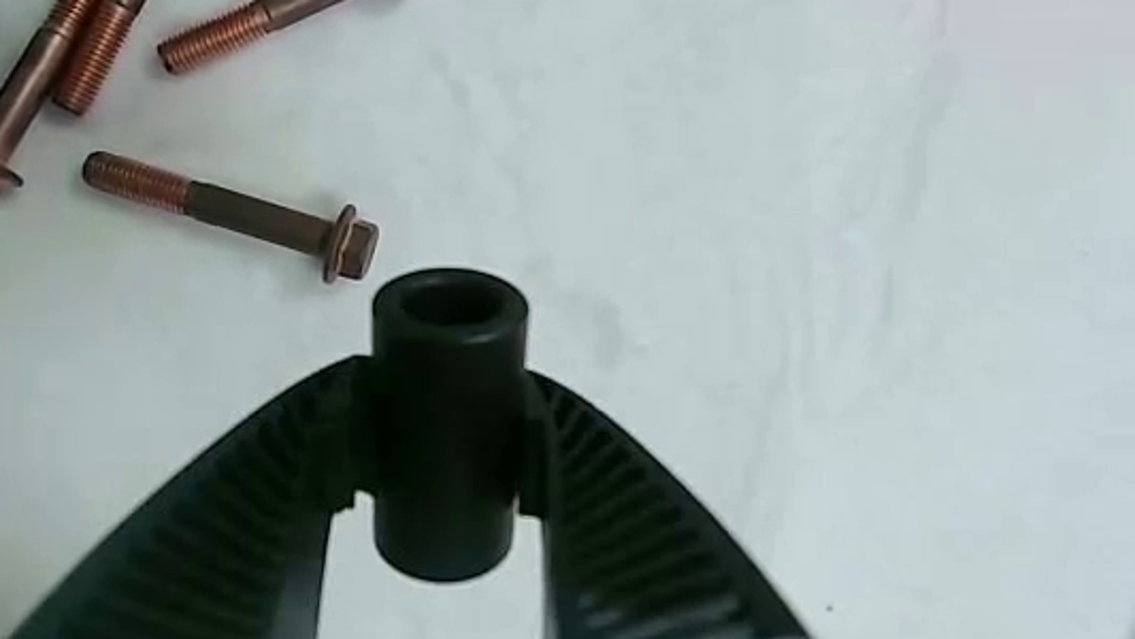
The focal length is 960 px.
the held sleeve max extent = 0.045 meters
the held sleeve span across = 0.024 meters
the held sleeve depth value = 0.123 meters
